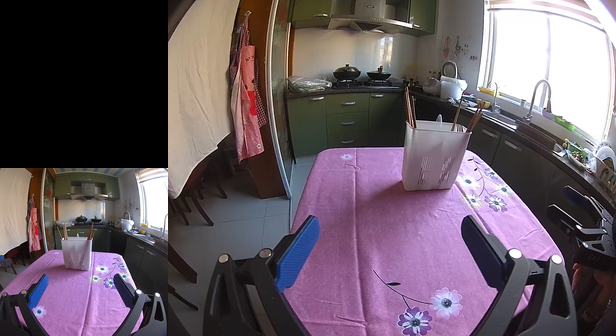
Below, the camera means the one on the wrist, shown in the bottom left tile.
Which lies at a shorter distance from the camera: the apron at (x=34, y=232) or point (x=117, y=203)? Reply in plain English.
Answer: In the comparison between the apron at (x=34, y=232) and point (x=117, y=203), the closer to the camera is the apron at (x=34, y=232).
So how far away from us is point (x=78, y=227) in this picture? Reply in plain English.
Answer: The photo places point (x=78, y=227) at a depth of 72 inches.
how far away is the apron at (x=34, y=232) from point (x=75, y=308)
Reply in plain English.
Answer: A straight line from point (x=75, y=308) to the apron at (x=34, y=232) would be 52 inches long.
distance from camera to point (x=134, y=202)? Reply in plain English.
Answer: Relative to the camera, point (x=134, y=202) sits at a depth of 50 inches.
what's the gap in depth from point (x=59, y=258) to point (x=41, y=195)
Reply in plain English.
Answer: Compared with point (x=59, y=258), point (x=41, y=195) is farther from the lens by 17 inches.
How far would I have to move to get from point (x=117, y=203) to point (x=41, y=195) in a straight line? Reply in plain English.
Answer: In the real scene, point (x=117, y=203) and point (x=41, y=195) are separated by 79 inches, point to point.
